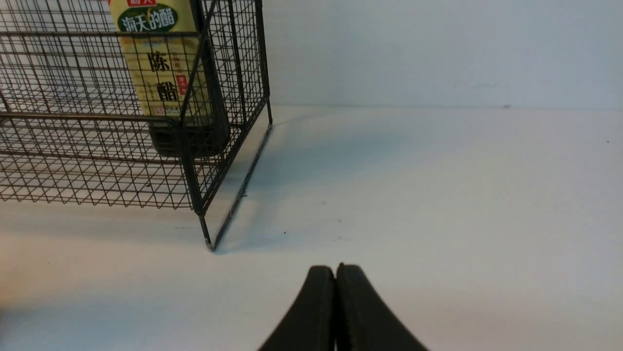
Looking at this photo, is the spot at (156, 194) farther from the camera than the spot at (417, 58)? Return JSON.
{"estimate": false}
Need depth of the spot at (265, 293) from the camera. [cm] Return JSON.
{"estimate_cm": 31.8}
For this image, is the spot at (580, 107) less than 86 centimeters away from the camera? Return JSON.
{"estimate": true}
